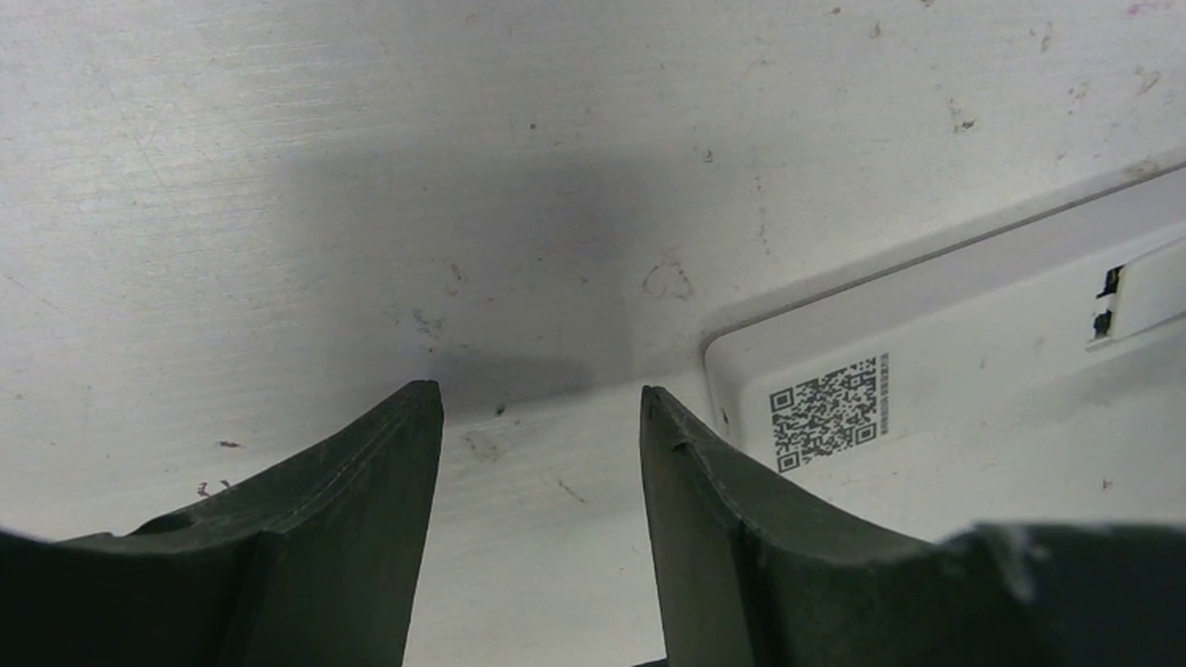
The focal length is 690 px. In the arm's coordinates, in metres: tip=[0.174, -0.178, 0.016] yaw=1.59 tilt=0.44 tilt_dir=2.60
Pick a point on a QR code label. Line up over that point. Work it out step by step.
QR code label: at (831, 413)
Where the gripper would land: (530, 370)
Gap right in the image: about 0.065 m
Gap up in the image: about -0.007 m
Image right, in the arm's axes = (cos(yaw), sin(yaw)) = (cos(1.59), sin(1.59)) = (-0.019, 1.000)
Image up, in the arm's axes = (-sin(yaw), cos(yaw)) = (-1.000, -0.019)
Move = gap right * image right + gap up * image up = 0.065 * (-0.019, 1.000) + (-0.007) * (-1.000, -0.019) = (0.006, 0.065) m
New position = tip + move = (0.174, -0.178) + (0.006, 0.065) = (0.180, -0.113) m
Distance to move = sqrt(0.006^2 + 0.065^2) = 0.065 m
Lined up before moving (within 0.02 m)? 0.065 >= 0.02, so no
